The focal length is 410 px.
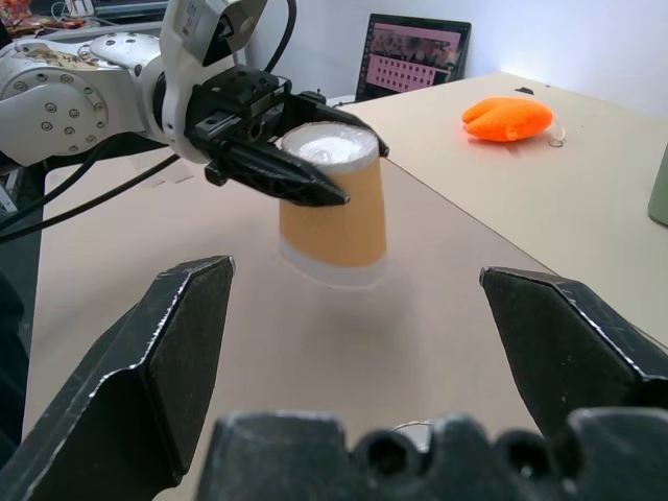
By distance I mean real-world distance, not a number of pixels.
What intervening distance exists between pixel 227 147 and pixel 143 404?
188 millimetres

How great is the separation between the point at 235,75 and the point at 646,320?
334 millimetres

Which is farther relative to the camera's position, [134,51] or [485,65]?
[485,65]

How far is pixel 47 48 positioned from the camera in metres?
0.256

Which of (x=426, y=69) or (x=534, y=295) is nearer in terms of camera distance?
(x=534, y=295)

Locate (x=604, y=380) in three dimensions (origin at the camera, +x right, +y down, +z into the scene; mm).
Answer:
(42, 20, 62)

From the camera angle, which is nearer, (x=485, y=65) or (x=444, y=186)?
(x=444, y=186)

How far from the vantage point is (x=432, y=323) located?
30.6 cm

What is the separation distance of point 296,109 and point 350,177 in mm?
77

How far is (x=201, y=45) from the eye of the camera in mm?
220

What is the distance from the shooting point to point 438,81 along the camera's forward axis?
3.098 feet

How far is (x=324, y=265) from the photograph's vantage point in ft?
0.937

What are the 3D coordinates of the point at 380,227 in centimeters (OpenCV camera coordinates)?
(3.6, -1.5, 28.7)

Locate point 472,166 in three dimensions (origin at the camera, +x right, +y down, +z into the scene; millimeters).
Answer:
(177, -101, 512)

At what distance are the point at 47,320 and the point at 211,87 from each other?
0.742 ft

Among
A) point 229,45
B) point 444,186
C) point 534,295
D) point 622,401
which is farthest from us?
point 444,186

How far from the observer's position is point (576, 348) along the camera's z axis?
68mm

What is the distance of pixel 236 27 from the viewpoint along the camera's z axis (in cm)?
22.1

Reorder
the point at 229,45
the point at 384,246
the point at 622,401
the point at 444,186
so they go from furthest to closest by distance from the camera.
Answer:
the point at 444,186 → the point at 384,246 → the point at 229,45 → the point at 622,401

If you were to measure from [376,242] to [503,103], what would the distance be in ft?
1.303

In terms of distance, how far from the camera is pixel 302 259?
287 mm

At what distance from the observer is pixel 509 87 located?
77.6cm

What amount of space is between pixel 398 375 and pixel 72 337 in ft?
0.784
